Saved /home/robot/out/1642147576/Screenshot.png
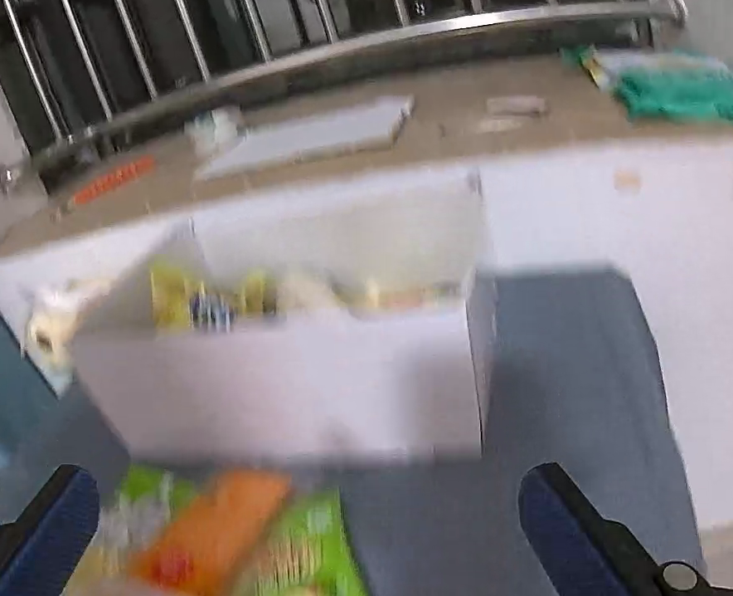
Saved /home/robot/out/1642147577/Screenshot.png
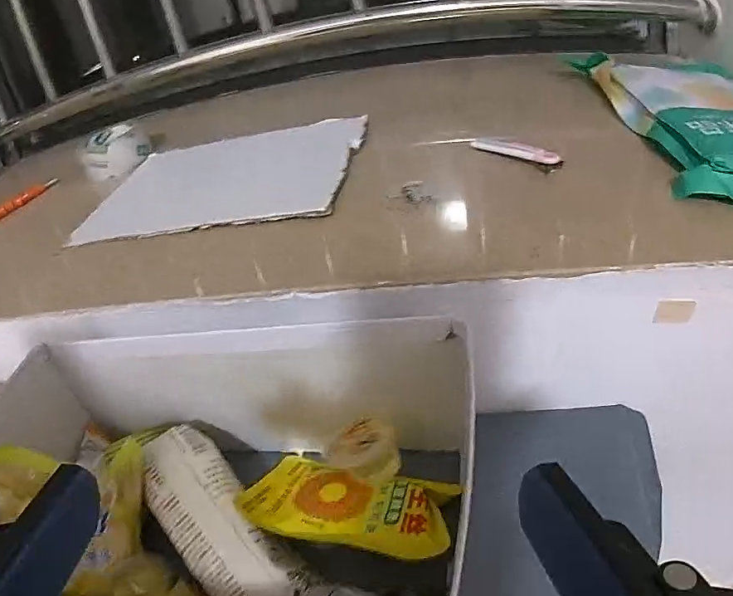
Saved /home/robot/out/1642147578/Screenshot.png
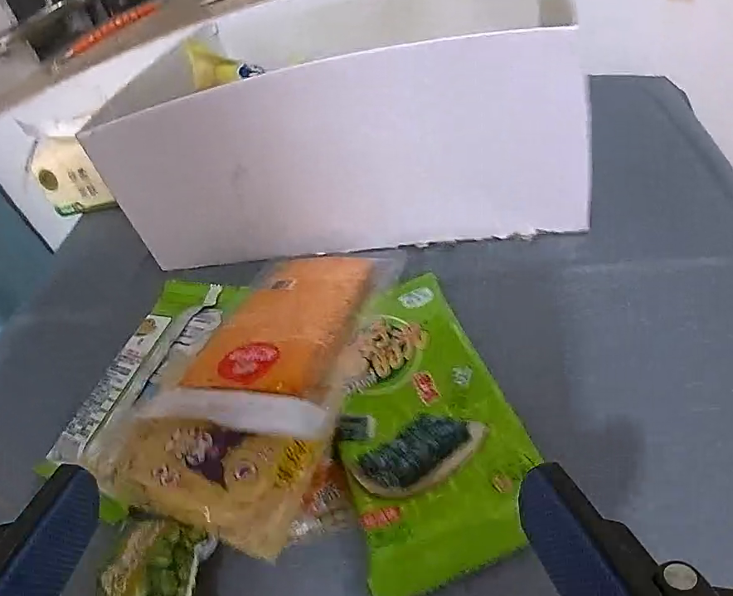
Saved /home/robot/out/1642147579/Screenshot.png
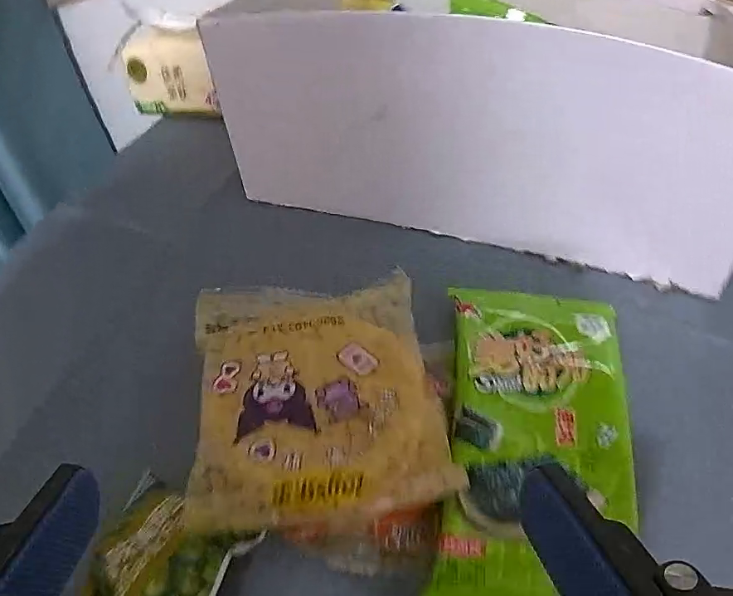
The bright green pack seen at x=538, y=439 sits 16 cm from the camera.
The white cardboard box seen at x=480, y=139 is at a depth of 22 cm.
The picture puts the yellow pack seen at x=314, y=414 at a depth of 15 cm.
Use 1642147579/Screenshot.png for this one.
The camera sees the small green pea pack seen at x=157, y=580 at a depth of 12 cm.
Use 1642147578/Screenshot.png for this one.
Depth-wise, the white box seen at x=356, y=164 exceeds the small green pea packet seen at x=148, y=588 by 11 cm.
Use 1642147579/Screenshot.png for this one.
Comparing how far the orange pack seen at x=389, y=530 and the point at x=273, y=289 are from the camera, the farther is the point at x=273, y=289.
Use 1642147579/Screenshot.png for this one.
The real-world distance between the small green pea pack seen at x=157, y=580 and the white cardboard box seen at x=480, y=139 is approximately 21 cm.
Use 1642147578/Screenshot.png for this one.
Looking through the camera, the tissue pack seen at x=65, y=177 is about 41 cm away.
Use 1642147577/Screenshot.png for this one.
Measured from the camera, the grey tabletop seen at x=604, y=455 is 31 cm away.
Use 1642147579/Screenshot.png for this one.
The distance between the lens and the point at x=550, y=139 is 20 cm.
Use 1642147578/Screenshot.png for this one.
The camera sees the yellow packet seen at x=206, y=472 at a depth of 17 cm.
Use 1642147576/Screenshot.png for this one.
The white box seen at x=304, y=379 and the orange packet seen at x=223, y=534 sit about 10 cm from each other.
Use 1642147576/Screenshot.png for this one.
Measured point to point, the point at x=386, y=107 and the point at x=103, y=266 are 42 cm apart.
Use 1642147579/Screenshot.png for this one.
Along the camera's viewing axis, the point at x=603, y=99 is 18 cm out.
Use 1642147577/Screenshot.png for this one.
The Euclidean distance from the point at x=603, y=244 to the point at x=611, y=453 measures 14 cm.
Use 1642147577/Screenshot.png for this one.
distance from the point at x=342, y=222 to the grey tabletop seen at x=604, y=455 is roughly 24 cm
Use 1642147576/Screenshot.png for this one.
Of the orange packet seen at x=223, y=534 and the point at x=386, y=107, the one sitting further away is the point at x=386, y=107.
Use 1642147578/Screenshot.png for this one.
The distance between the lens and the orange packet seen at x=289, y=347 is 20 cm.
